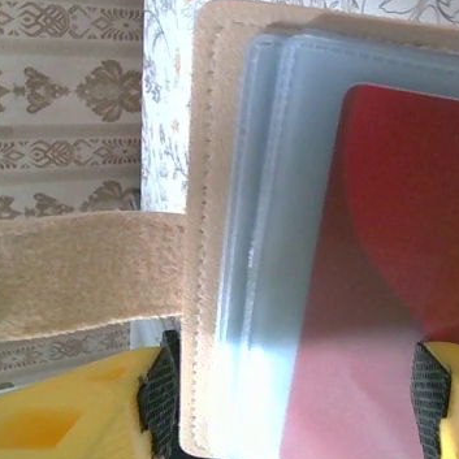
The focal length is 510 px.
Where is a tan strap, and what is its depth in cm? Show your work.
Pixel: (40, 277)
Edge pixels: (22, 337), (27, 220)
Size in pixels = √((27 − 22)² + (337 − 220)²) = 117 px
True size ≈ 2.0 cm
Distance from the camera = focal length × true size ÷ size in pixels = 510 × 2.0 ÷ 117 = 8.7 cm
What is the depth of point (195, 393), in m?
0.105
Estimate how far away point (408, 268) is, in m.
0.085
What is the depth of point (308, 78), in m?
0.076
